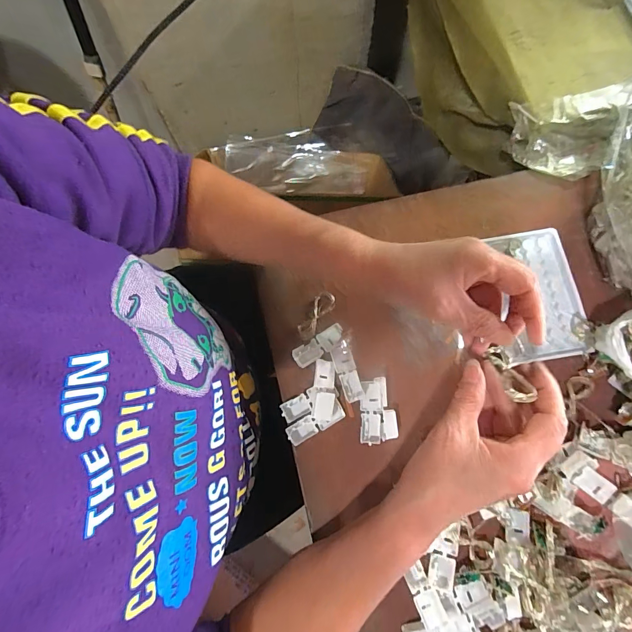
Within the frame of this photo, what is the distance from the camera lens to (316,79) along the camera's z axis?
817mm

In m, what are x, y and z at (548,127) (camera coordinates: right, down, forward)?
(0.245, -0.198, 0.387)

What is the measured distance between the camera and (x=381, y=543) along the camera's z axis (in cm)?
25.3

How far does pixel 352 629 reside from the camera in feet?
0.85

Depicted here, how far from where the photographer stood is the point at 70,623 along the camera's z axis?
0.537 ft

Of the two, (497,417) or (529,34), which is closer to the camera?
(497,417)

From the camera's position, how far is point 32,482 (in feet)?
0.49

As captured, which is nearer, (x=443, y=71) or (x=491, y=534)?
(x=491, y=534)

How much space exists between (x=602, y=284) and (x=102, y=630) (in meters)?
0.49

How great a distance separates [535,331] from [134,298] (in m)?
0.27

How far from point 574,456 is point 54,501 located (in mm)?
379

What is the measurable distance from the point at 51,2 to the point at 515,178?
83.2 cm

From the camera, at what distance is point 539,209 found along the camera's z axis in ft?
1.32

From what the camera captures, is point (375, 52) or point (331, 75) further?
point (375, 52)

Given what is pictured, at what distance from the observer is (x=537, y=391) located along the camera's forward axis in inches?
9.84

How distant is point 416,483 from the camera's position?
247mm

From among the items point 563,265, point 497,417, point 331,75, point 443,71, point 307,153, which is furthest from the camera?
point 307,153

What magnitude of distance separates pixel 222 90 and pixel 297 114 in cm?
18.6

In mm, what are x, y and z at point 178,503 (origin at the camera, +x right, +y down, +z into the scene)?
(-89, 121, 238)

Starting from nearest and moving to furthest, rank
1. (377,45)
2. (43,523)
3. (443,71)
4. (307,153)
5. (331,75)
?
1. (43,523)
2. (443,71)
3. (331,75)
4. (307,153)
5. (377,45)

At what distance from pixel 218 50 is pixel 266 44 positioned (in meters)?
0.09

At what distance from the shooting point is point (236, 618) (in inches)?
12.00

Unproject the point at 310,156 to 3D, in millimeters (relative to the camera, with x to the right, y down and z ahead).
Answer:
(-14, -394, 912)
